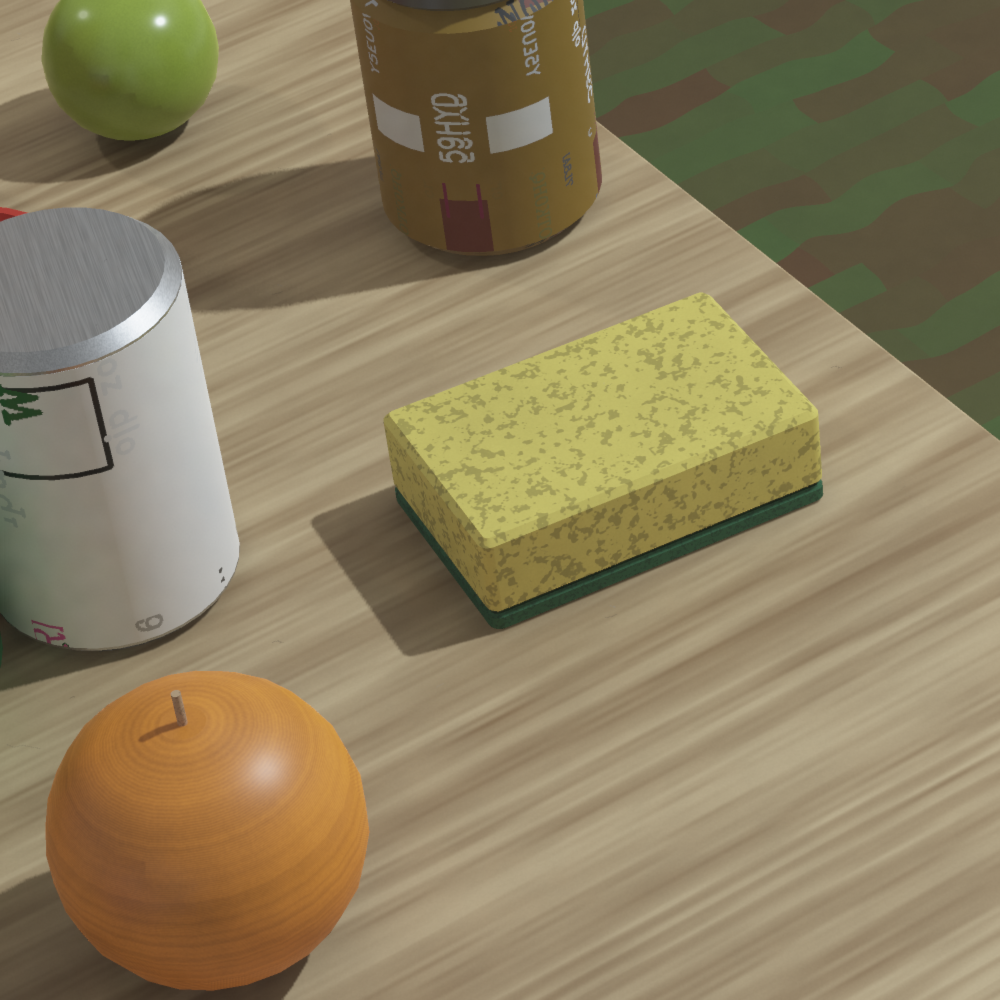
Depth estimate for the sponge at column 603, row 458, please. (Unit: cm) Return JSON.

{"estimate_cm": 98.3}

The can at column 104, row 437 closer than pixel column 843, row 309? Return JSON.

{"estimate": true}

What distance separates pixel column 689, row 322 from the camera (cm)? Return JSON.

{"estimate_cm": 102.6}

Find the distance between pixel column 490, row 58 and pixel column 843, row 309. (Unit: cm) Return JSON.

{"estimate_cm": 150.7}

Pixel column 123, row 565 nearer to the lens than pixel column 339, row 29? Return JSON.

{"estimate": true}

Give the 3D distance separating the can at column 104, row 437 and the sponge at column 603, row 458. (Unit: cm) Return JSON.

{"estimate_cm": 14.4}

